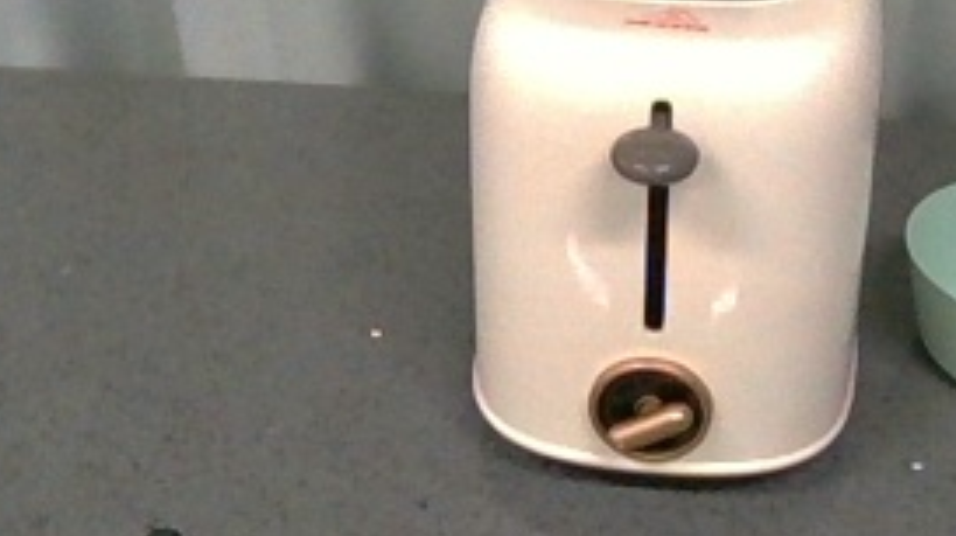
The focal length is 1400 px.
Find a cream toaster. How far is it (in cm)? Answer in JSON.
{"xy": [677, 134], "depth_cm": 38.6}
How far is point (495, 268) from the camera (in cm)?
44.4
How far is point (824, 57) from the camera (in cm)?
39.9
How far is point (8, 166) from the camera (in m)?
0.686
